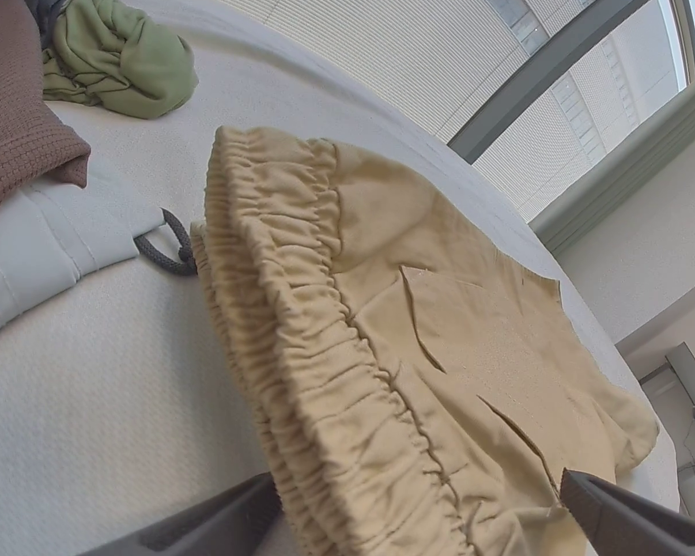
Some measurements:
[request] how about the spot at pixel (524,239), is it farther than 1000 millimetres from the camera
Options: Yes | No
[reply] No
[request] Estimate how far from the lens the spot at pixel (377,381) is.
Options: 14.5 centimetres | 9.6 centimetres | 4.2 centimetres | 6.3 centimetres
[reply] 6.3 centimetres
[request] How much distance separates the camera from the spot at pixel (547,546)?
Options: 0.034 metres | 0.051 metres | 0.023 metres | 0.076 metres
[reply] 0.051 metres
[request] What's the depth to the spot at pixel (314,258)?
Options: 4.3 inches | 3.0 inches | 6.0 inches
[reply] 3.0 inches
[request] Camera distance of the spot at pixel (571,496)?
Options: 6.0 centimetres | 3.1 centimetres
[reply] 6.0 centimetres
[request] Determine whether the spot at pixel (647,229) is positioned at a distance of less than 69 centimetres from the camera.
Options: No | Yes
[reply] No
